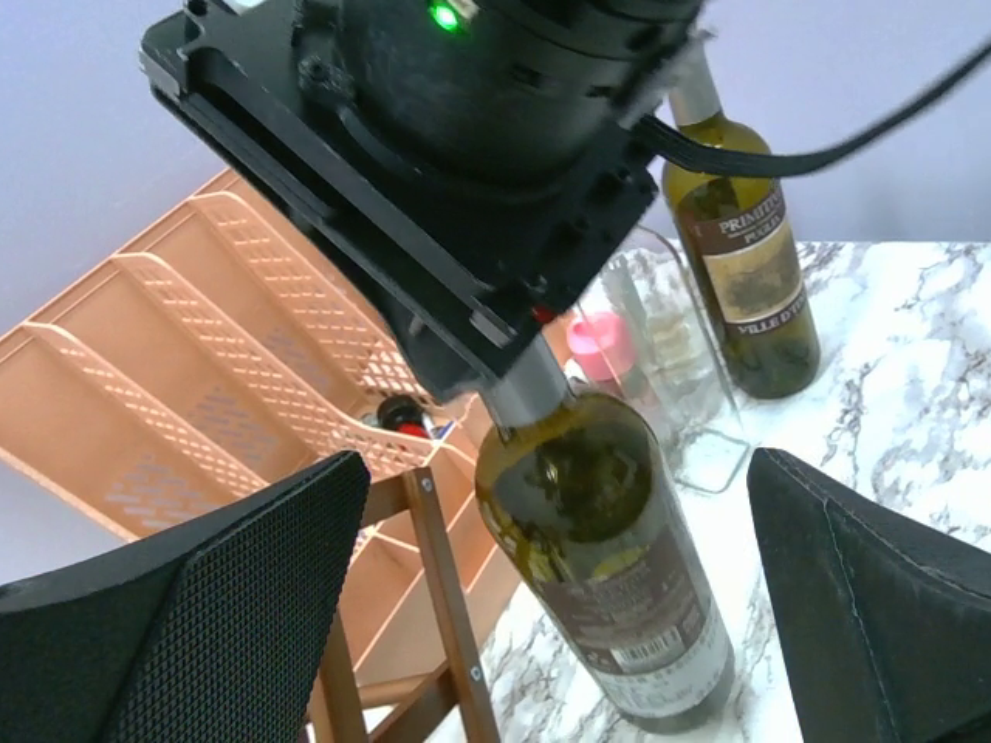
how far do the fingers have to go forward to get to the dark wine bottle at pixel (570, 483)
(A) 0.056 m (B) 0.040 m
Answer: B
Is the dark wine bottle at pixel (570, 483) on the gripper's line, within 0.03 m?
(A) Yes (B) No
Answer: B
